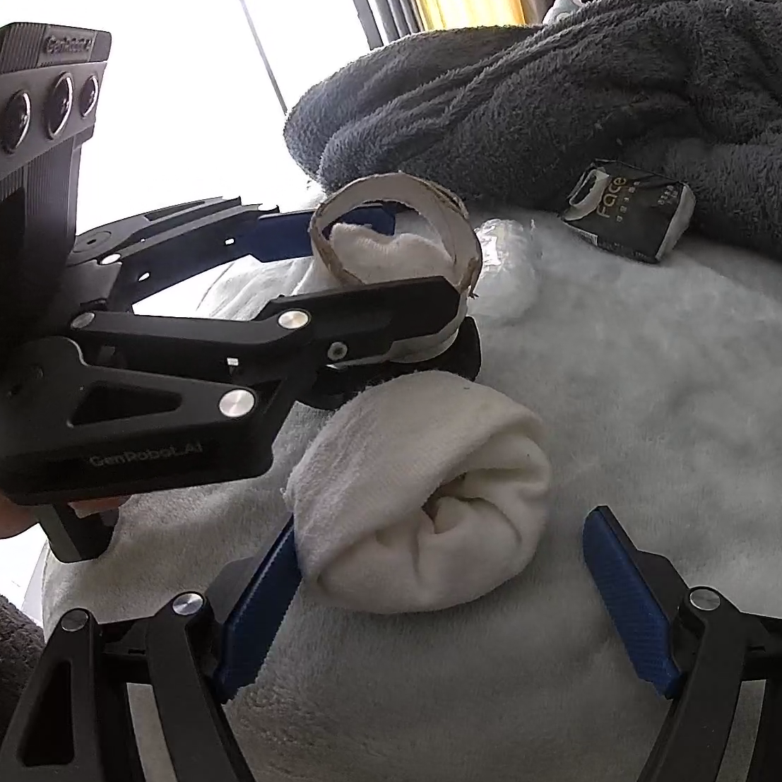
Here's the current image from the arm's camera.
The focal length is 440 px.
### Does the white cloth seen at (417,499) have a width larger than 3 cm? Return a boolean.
True

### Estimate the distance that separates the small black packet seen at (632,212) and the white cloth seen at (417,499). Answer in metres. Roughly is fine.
Approximately 0.21 m

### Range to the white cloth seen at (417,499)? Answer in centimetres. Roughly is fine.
Approximately 10 cm

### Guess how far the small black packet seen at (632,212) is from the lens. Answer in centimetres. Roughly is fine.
Approximately 21 cm

